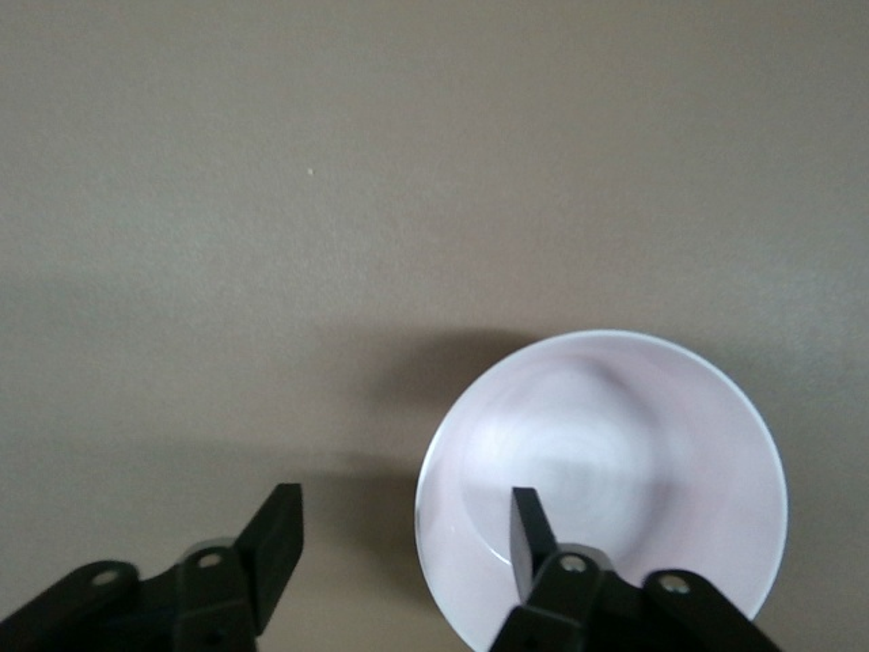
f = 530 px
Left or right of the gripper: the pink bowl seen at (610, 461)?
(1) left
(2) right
(2) right
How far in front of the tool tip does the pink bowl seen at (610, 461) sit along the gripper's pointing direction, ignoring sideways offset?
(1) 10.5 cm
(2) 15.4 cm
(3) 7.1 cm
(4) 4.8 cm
(4) 4.8 cm
